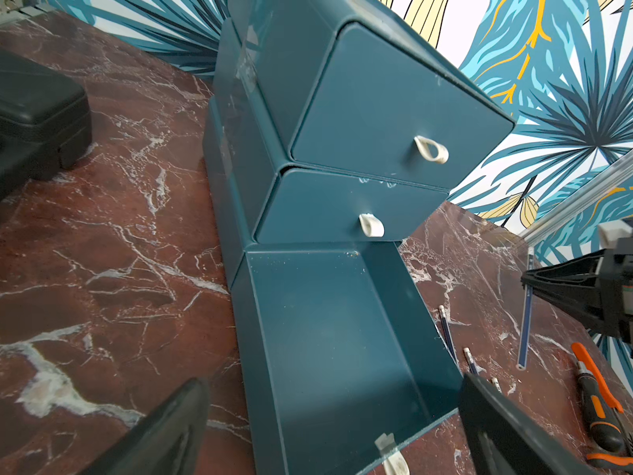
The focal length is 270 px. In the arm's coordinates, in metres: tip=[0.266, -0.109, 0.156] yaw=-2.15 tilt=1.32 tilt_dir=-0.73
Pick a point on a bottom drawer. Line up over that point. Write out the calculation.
Bottom drawer: at (351, 373)
Going straight down, the gripper lands at: (225, 457)
Offset right in the image ≈ 0.102 m
Offset up in the image ≈ 0.068 m
Image right, in the arm's axes = (cos(yaw), sin(yaw)) = (cos(-2.15), sin(-2.15)) = (-0.547, -0.837)
Image up, in the arm's axes = (-sin(yaw), cos(yaw)) = (0.837, -0.547)
Move = offset right · image right + offset up · image up = 0.102 · (-0.547, -0.837) + 0.068 · (0.837, -0.547) = (0.001, -0.123) m
Goal = tip + move = (0.266, -0.109) + (0.001, -0.123) = (0.267, -0.232) m
Distance to move = √(0.001² + (-0.123)²) = 0.123 m
Lined up already (within 0.02 m)? 0.123 ≥ 0.02, so no
